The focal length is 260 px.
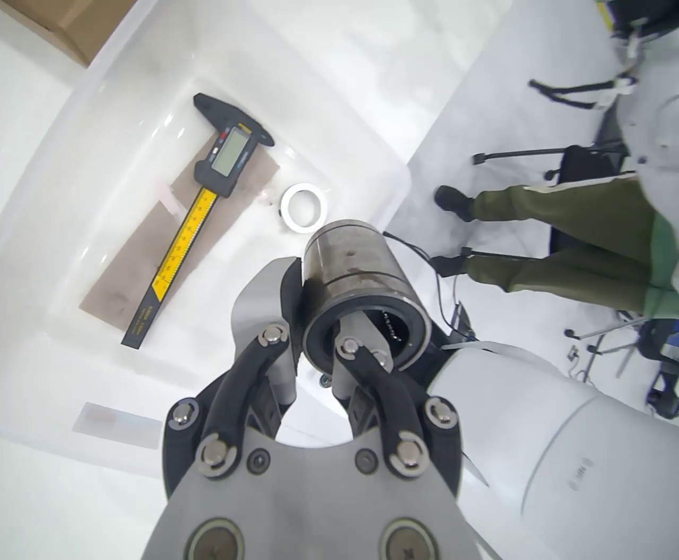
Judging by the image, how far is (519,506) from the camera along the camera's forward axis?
0.964ft

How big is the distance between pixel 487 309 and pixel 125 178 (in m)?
1.720

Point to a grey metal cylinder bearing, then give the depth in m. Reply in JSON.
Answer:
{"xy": [360, 271], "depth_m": 0.111}

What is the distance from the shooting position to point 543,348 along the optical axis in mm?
1791

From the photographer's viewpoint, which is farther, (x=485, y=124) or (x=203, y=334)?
(x=485, y=124)

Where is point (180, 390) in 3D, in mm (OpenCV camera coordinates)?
(-148, 112, 261)

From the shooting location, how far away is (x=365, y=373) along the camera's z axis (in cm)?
8.3

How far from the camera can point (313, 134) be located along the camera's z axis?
0.841 feet

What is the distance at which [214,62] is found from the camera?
0.211m

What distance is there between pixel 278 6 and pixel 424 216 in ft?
3.720

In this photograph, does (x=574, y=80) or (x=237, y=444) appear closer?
(x=237, y=444)

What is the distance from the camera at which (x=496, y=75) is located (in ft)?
3.863

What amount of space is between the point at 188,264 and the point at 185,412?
194mm

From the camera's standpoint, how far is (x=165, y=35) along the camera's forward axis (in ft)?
0.632

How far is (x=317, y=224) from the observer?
261mm

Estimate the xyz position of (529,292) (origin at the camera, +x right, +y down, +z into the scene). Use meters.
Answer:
(1.348, 0.060, 1.584)

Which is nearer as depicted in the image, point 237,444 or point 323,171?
point 237,444

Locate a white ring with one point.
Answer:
[303, 207]

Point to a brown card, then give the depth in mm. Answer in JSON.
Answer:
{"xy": [111, 296], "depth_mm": 220}

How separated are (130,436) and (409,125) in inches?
15.99
